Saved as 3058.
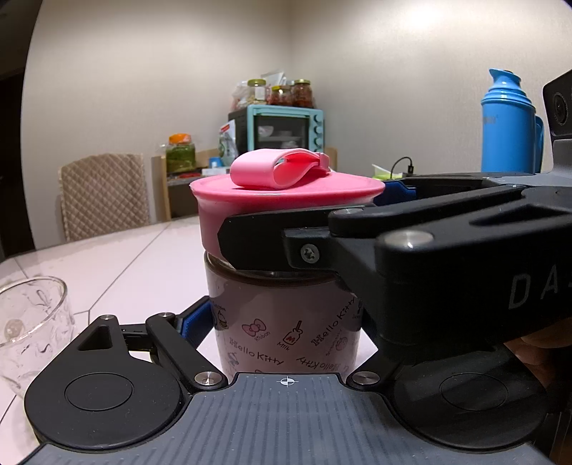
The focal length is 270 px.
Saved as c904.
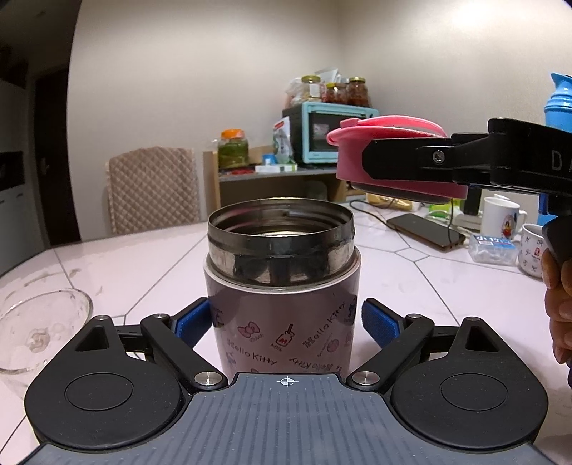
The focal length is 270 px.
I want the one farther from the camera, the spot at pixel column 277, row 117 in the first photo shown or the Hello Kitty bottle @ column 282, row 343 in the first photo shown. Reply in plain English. Probably the spot at pixel column 277, row 117 in the first photo shown.
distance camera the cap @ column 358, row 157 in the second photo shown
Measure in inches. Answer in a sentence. The camera is 4.7 in from the cap @ column 358, row 157 in the second photo shown.
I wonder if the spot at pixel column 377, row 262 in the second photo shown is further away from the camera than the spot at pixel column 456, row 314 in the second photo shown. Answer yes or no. yes
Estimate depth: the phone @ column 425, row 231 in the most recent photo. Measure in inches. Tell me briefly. 17.4 in or so.
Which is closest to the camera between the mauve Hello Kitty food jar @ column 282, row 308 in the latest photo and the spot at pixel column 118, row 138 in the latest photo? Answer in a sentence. The mauve Hello Kitty food jar @ column 282, row 308 in the latest photo is closest.
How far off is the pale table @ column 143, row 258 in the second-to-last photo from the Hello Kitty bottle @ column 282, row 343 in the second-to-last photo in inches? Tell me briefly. Close to 14.3 in.
